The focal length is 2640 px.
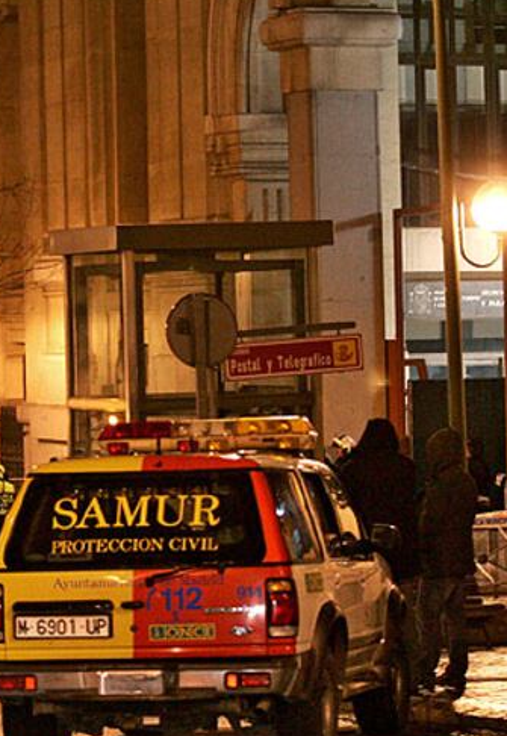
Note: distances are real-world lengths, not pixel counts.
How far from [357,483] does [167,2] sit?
65.9 feet

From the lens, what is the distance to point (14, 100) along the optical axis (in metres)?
44.7

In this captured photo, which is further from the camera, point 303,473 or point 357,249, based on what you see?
point 357,249

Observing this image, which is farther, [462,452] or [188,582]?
[462,452]

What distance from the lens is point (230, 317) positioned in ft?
67.6

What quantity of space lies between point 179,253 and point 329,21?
22.3 feet

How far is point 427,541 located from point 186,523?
3.98 metres

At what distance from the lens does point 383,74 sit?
31.3 metres

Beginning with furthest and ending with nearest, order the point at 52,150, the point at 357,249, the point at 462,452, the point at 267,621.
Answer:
the point at 52,150, the point at 357,249, the point at 462,452, the point at 267,621

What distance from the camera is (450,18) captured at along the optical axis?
3911cm

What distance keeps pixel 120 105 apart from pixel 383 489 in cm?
2236

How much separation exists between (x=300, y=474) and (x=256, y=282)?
10.9m

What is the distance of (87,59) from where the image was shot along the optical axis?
39.3m

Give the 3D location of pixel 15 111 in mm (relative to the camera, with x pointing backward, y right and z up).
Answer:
(-44624, -4015, 4335)

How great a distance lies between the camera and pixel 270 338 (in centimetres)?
2533

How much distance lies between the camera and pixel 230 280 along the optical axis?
80.3 feet

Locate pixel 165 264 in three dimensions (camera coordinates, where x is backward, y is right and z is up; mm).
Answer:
(-23722, -788, 930)

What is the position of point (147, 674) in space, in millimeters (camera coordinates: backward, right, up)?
(-12930, -517, -1497)

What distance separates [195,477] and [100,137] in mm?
26107

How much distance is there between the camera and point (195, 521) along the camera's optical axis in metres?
13.2

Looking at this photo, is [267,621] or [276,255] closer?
[267,621]

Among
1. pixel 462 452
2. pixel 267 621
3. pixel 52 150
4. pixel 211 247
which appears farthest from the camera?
pixel 52 150

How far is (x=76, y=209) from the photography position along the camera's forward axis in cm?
3987
